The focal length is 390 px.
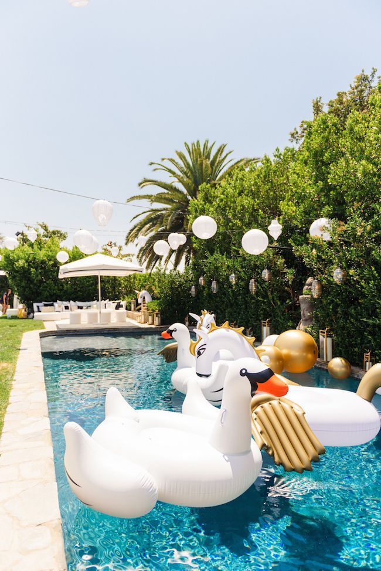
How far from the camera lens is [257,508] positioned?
12.1 ft

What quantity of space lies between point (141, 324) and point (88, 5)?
16320mm

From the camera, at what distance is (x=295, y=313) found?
12.3 m

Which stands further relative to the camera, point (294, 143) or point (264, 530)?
point (294, 143)

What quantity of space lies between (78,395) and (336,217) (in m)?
8.44

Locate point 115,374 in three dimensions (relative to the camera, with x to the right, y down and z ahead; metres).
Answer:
(-1.79, 2.13, 9.34)

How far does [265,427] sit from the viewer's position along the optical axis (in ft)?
13.0

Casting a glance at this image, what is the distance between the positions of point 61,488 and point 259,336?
10.2 meters

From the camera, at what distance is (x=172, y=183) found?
2100cm

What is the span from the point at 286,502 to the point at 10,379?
6004 millimetres

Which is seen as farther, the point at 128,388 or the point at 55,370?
the point at 55,370

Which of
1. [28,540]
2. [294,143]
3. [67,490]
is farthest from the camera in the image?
[294,143]

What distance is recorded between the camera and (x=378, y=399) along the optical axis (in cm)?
670

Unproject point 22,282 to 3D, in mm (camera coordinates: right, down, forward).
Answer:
(-10916, -210, 25344)

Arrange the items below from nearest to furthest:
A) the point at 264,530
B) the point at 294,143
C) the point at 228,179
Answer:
1. the point at 264,530
2. the point at 228,179
3. the point at 294,143

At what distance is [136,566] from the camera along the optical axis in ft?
9.60

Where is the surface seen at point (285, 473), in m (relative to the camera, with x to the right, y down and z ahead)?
(1.07, 2.12, 4.40)

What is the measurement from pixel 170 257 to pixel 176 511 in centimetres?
1913

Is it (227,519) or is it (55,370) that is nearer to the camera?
(227,519)

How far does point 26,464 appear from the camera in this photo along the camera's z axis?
13.3 ft

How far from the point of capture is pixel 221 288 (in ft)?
52.4

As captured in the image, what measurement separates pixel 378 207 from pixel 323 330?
330 cm

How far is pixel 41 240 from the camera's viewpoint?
30.4m
